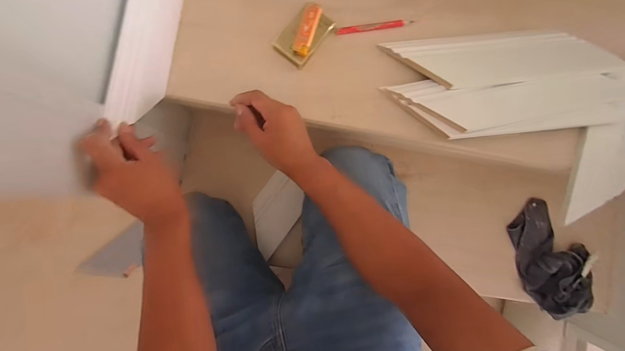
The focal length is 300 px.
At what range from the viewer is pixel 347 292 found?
1.428 ft

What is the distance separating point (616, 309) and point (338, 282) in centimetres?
63.9

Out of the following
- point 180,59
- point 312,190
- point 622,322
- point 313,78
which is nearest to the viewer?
point 312,190

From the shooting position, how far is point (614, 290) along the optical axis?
0.619 meters

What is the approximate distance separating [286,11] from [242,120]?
8.82 inches

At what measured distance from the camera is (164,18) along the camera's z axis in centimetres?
43.5

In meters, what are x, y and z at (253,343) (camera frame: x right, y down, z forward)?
(-0.087, 0.249, 0.440)

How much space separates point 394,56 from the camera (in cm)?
46.8

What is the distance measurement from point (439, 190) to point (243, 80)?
498 mm

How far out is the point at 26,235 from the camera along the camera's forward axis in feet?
2.639

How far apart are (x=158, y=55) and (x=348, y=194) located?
13.45 inches

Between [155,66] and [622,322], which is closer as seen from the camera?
[155,66]

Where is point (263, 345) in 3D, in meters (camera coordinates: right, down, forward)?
(-0.072, 0.250, 0.436)

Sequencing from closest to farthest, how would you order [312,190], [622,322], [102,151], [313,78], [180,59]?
[102,151] → [312,190] → [180,59] → [313,78] → [622,322]

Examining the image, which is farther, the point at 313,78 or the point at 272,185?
the point at 272,185

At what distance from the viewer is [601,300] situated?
639mm

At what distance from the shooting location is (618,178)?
0.483m

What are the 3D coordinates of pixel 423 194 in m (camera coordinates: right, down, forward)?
(0.264, 0.045, 0.697)

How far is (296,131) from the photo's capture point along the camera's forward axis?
0.400 metres

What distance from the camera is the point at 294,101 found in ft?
1.768

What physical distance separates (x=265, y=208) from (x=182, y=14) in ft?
1.224

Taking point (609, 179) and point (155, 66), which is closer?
point (155, 66)

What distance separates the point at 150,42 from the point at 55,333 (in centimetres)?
85.6
